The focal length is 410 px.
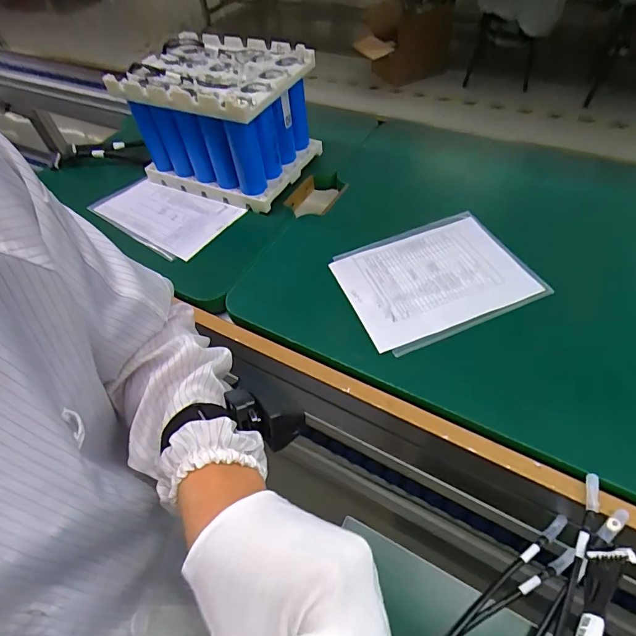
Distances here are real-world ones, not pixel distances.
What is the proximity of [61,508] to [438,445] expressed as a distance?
31.6 cm

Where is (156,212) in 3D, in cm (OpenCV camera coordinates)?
(-24.5, -16.0, 62.1)

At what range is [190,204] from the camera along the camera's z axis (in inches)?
24.57

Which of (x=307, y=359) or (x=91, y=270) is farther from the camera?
(x=307, y=359)

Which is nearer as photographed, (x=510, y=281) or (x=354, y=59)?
(x=510, y=281)

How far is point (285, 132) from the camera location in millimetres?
587

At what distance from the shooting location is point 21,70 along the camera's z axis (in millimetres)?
1033

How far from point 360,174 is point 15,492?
2.503 ft

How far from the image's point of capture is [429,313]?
465mm

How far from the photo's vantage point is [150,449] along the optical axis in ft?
0.997

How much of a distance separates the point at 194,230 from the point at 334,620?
0.526m

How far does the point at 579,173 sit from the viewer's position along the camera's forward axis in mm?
673

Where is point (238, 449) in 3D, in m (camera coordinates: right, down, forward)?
(-0.053, 0.087, 0.271)

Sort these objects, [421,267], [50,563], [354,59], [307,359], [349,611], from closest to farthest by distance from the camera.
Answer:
[349,611] → [50,563] → [307,359] → [421,267] → [354,59]

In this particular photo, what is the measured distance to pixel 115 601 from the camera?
297 millimetres

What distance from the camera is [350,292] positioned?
1.606 feet

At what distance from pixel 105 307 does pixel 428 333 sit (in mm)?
315

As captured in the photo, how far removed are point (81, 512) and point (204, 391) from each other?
0.111m

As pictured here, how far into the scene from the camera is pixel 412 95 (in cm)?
200.1

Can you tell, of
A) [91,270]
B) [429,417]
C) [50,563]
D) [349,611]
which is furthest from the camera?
[429,417]

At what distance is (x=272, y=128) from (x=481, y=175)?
1.322 feet

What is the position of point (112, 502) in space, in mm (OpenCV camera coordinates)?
(-131, 117, 261)

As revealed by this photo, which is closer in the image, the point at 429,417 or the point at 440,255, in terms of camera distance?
the point at 429,417
